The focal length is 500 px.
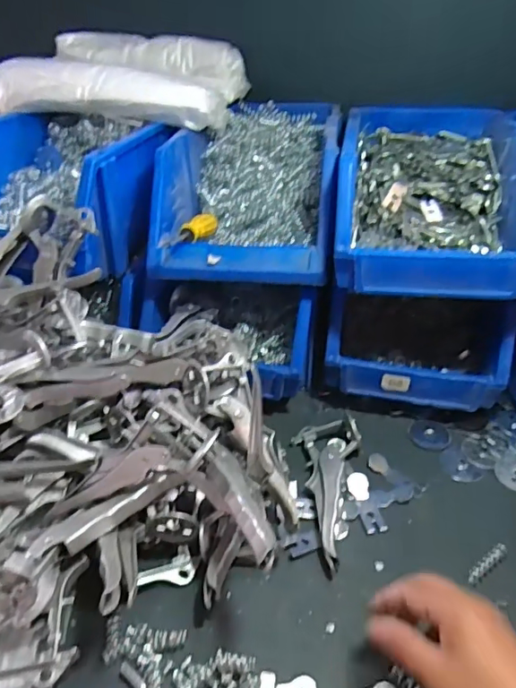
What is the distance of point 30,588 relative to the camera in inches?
14.42

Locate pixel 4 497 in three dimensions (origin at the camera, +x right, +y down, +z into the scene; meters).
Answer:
(-0.216, 0.131, 0.430)

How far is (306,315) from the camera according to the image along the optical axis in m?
0.55

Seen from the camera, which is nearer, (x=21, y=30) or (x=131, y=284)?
(x=131, y=284)

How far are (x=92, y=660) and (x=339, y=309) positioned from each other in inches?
15.61

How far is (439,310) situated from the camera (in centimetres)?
63.1

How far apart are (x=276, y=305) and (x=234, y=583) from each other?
1.038 ft

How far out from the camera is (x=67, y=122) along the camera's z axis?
2.173 ft

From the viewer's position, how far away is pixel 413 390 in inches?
22.35

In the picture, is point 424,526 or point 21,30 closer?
point 424,526

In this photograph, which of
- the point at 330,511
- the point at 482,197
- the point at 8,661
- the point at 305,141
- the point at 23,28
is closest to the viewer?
the point at 8,661

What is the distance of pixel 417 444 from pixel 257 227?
0.32 meters

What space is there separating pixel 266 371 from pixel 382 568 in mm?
232

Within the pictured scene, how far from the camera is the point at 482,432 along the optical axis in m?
0.57

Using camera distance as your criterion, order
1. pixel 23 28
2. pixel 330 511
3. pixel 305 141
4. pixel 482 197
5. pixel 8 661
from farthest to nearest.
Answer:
1. pixel 23 28
2. pixel 305 141
3. pixel 482 197
4. pixel 330 511
5. pixel 8 661

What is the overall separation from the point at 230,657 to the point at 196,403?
0.652ft

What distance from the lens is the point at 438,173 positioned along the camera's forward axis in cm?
62.8

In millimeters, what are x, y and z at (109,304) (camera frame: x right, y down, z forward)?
(-187, -50, 634)

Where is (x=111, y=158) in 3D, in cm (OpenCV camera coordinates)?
(-15.4, -19.5, 52.9)

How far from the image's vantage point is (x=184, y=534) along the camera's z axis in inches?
17.13

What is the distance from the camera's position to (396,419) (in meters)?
0.59

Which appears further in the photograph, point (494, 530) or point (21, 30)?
point (21, 30)

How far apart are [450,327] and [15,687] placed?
1.860 ft
